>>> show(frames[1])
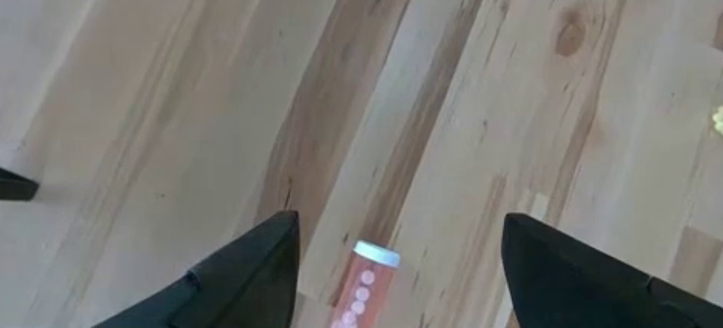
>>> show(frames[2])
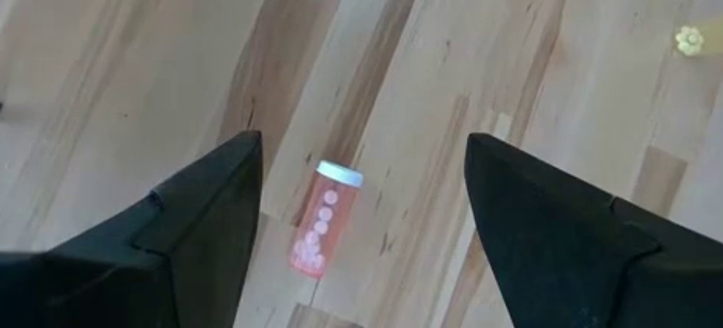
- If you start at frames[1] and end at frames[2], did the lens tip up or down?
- down
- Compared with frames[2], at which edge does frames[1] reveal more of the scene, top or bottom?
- top
